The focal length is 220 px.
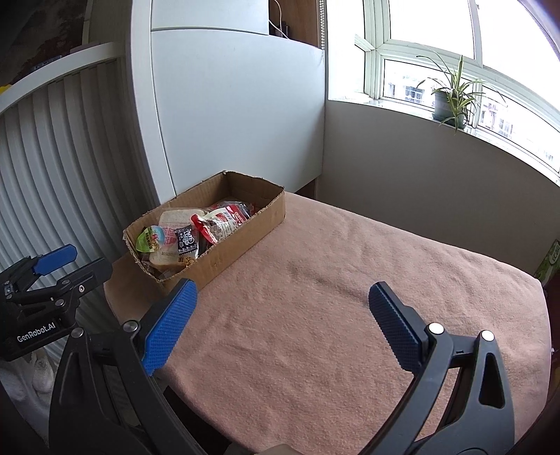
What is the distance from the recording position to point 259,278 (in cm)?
29.9

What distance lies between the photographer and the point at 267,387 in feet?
0.572

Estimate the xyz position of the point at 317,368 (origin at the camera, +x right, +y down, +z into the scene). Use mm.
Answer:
(40, 158, 191)

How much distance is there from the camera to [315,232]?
371mm

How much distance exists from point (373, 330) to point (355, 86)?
1281 millimetres

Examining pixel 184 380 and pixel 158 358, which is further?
pixel 184 380

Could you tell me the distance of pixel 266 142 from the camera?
0.553m

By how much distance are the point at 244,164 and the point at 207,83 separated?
0.224 m

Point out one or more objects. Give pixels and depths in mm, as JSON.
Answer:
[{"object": "snacks", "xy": [189, 238], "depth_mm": 284}]

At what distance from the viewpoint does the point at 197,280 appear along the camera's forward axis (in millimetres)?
264

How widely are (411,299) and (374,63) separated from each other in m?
1.419

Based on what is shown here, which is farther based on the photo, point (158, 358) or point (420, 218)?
point (420, 218)

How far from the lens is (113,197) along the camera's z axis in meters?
0.380

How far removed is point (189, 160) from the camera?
0.386 meters

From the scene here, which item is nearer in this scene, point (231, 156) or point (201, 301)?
point (201, 301)

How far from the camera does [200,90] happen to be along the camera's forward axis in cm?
33.7

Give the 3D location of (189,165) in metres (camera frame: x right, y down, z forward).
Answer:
(-0.181, -0.112, 0.391)

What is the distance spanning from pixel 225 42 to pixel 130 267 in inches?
18.72
